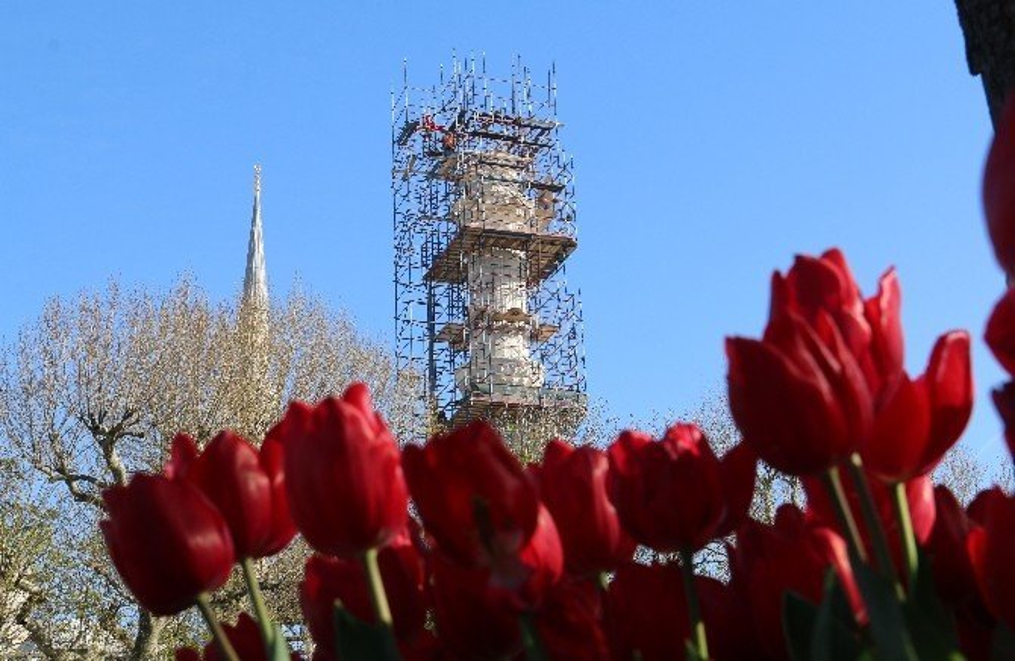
A grasp on the tulip bud at (343, 473) requires a jaw opening of about 4.3 cm.
